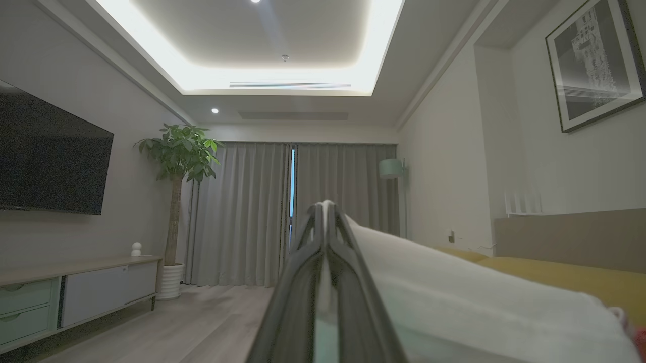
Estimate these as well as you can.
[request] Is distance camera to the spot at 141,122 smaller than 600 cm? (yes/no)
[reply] Yes
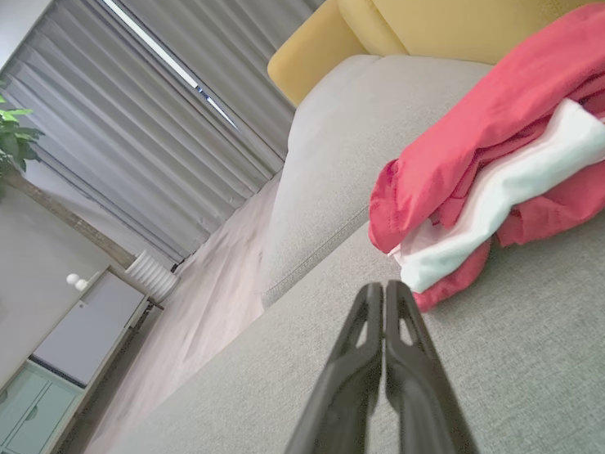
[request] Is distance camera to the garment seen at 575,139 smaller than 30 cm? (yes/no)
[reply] Yes
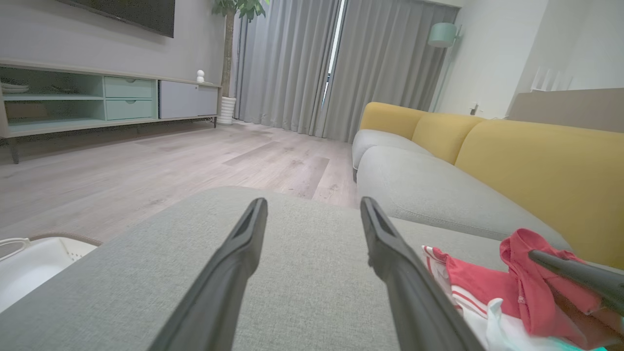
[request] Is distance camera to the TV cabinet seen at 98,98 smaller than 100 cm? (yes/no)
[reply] No
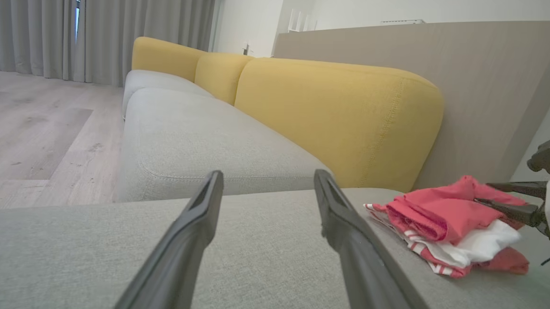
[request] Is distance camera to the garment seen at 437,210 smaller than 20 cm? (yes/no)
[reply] No
